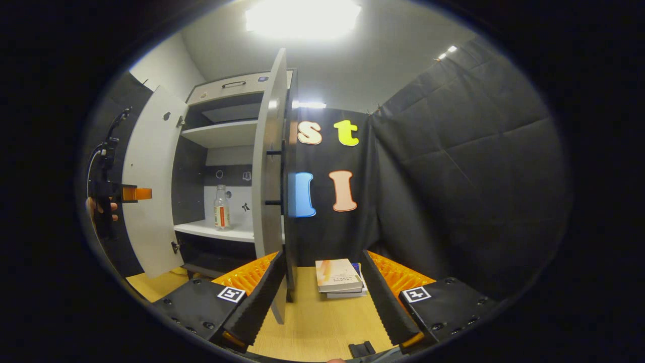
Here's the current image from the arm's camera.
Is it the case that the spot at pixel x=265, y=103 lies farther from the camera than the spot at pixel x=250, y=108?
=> Nope.
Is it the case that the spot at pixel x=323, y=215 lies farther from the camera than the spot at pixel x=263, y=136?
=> Yep.
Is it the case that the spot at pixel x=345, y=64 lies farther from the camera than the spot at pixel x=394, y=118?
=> Yep.
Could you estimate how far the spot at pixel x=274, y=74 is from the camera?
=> 26.6 cm.
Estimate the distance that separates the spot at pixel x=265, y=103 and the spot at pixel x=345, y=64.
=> 194.9 cm.
